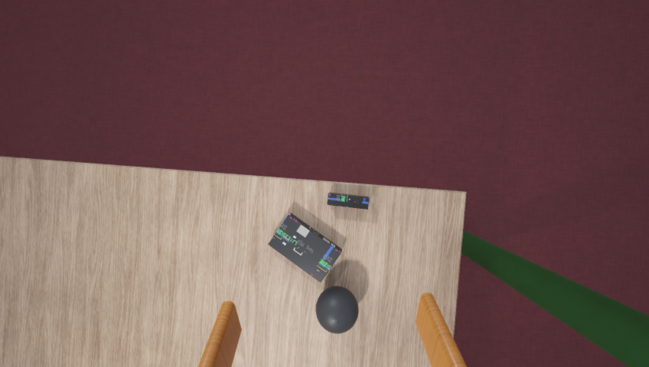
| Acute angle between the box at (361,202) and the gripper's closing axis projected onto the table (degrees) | 8 |
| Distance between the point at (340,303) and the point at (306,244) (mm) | 86 |
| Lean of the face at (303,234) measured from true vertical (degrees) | 90 |
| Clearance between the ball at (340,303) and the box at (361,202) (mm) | 107 |
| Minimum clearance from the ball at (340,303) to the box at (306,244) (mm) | 11 |
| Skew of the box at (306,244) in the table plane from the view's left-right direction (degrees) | 34 |
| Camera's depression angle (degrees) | 83 |
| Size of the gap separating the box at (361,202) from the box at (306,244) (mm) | 43 |
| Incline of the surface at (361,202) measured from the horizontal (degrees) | 0 |
